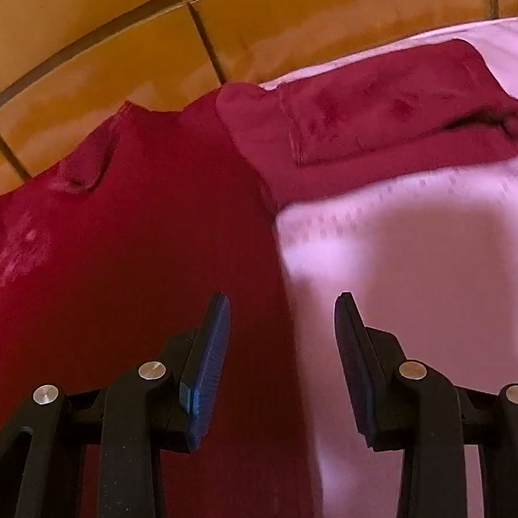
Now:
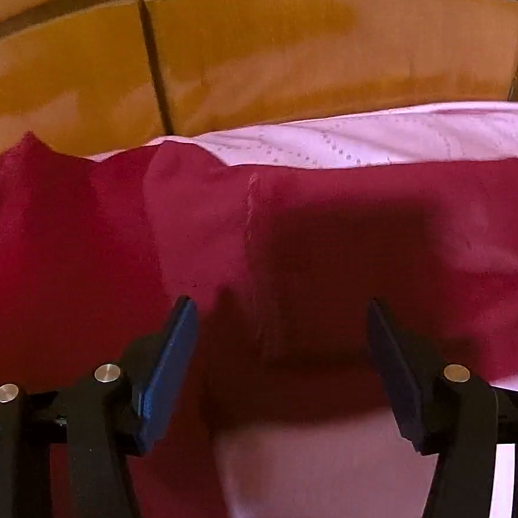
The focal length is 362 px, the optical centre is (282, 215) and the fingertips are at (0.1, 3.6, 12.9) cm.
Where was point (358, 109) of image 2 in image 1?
[362, 48]
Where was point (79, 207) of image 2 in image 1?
[174, 130]
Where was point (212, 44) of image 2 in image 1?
[247, 24]
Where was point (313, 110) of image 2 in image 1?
[329, 56]
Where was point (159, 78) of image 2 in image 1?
[214, 57]
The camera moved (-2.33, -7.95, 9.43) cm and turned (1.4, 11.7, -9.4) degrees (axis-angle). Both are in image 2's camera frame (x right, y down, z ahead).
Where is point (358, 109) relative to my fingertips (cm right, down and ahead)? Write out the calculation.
Match in image 1: (362, 48)
Lens distortion: too large to triangulate
Depth ~ 34.1 cm
Right of the camera ~ 7.5 cm
Down from the camera ~ -10.5 cm
Offset = (right, down, depth) - fingertips = (7.5, -10.5, 34.1) - (0.1, 3.6, 12.9) = (7.4, -14.1, 21.2) cm
Is that point where the fingertips would close? no
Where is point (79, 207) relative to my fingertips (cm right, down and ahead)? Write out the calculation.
Match in image 1: (174, 130)
Lens distortion: too large to triangulate
Depth ~ 18.3 cm
Right of the camera ~ -11.6 cm
Down from the camera ~ -0.5 cm
Offset = (right, down, depth) - fingertips = (-11.6, -0.5, 18.3) - (0.1, 3.6, 12.9) = (-11.7, -4.1, 5.4) cm
Is that point where the fingertips would close? no
